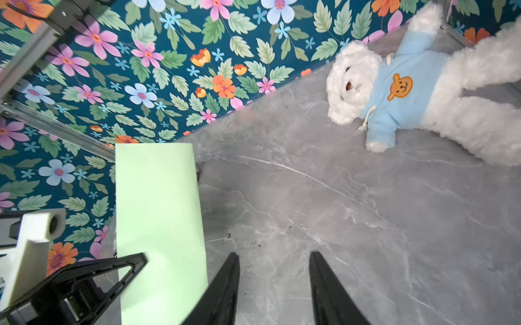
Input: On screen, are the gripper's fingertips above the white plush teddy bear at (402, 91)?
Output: No
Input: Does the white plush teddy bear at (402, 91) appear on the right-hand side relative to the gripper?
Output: Yes
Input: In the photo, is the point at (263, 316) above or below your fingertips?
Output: Below
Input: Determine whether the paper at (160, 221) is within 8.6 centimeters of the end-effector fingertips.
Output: No
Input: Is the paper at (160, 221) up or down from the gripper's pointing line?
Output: Down
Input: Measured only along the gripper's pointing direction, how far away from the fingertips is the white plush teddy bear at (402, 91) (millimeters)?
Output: Approx. 248 millimeters
